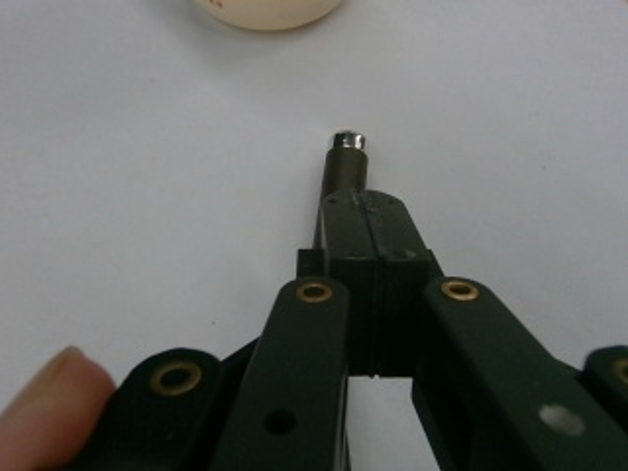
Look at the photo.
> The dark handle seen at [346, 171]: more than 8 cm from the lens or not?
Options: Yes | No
Yes
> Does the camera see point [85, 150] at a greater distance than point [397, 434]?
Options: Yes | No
Yes
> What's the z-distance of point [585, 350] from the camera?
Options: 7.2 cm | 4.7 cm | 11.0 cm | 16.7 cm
16.7 cm
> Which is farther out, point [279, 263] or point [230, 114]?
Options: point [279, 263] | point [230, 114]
point [230, 114]
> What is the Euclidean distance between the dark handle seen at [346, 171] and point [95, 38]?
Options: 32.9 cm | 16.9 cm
16.9 cm
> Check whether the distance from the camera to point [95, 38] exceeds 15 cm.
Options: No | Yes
Yes
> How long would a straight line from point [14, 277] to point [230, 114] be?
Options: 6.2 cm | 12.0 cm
12.0 cm
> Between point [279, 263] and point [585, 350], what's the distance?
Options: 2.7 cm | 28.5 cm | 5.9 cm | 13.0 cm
13.0 cm
